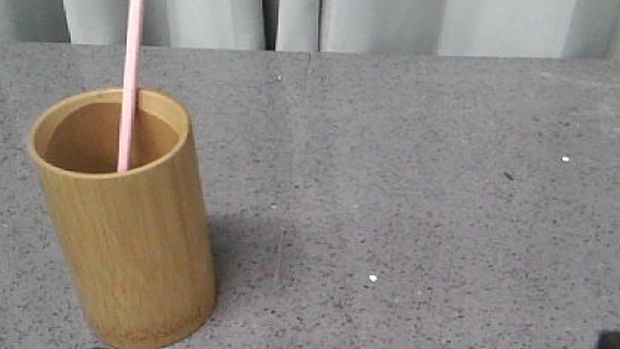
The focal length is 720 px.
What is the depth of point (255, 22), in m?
0.692
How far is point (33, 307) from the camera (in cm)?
44.3
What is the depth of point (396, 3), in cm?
68.9
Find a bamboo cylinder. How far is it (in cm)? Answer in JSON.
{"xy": [130, 228], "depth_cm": 35.5}
